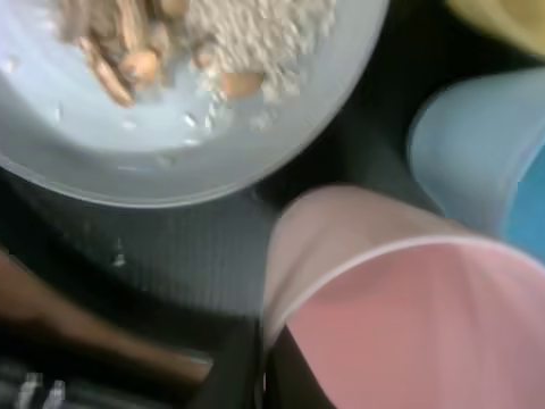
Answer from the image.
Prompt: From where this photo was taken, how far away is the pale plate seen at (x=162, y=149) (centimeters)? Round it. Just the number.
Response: 16

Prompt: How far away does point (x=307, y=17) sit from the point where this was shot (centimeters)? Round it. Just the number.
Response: 15

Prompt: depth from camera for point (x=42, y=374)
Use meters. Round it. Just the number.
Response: 0.20

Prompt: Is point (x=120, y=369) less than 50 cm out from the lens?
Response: yes

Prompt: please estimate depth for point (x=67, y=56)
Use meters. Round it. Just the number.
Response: 0.14

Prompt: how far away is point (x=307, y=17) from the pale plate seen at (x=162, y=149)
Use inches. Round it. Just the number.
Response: 3

